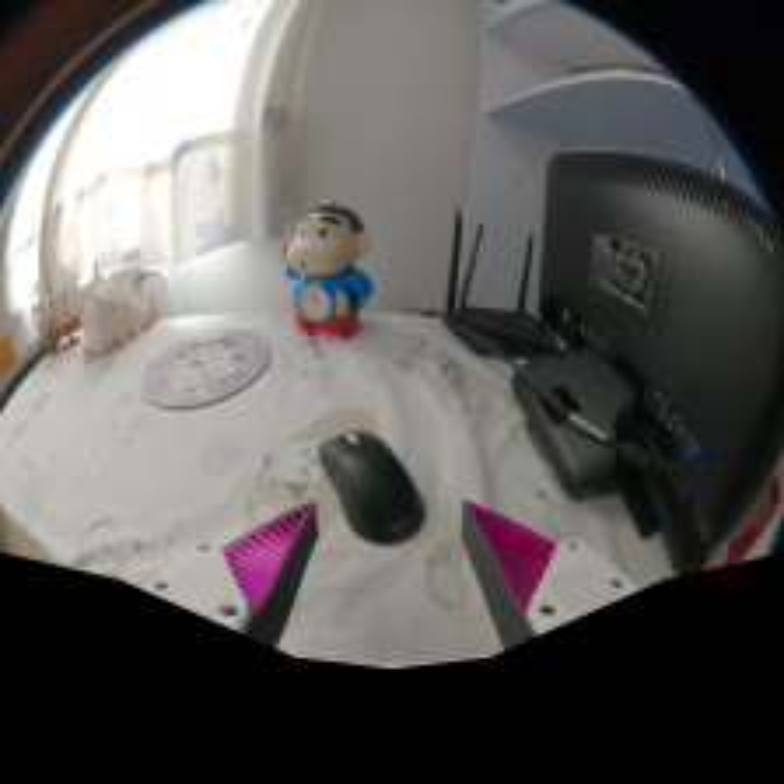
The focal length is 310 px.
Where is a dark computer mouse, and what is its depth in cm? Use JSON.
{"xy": [379, 498], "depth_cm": 24.0}
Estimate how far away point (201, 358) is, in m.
0.42
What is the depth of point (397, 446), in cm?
32.4
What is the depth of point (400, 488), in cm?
24.9
